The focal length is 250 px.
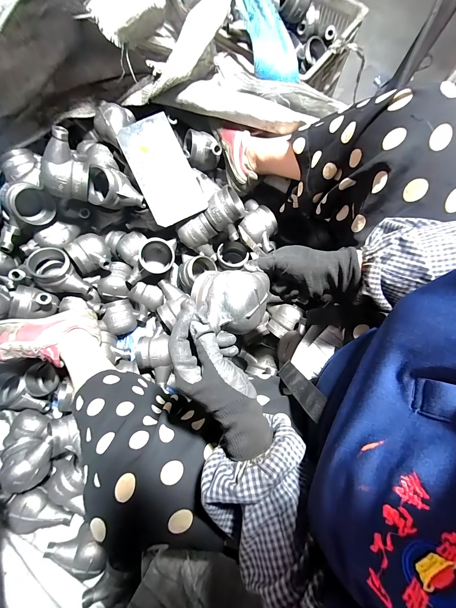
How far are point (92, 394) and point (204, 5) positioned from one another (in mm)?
762

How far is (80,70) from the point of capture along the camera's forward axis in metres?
0.64

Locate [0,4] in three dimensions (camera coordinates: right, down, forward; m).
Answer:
(-0.343, -0.451, 0.379)

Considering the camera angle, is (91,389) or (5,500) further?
(5,500)

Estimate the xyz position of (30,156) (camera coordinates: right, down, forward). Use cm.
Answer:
(-45.6, -34.2, 58.3)

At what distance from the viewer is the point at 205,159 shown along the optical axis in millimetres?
624

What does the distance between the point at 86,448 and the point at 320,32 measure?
114.2cm

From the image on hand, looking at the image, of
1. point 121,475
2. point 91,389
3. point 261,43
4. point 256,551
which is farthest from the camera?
point 261,43

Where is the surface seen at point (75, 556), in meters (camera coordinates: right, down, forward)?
(-0.315, 0.521, 0.521)

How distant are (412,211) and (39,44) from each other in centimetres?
84.3

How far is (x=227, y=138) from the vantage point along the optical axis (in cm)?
59.8

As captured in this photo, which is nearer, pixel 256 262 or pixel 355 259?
pixel 355 259

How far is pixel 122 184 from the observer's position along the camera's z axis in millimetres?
555

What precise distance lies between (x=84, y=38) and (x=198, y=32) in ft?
0.99

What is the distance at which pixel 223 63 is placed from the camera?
58.8 cm

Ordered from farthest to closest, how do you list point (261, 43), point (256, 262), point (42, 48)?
point (42, 48) → point (261, 43) → point (256, 262)

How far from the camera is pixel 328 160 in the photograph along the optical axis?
1.328 ft

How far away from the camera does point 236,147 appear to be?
0.58 m

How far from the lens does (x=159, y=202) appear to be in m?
0.56

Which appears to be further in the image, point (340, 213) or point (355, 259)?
point (340, 213)

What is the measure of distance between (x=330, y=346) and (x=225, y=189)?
1.299ft

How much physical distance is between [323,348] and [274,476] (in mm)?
257

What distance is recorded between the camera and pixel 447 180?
11.97 inches
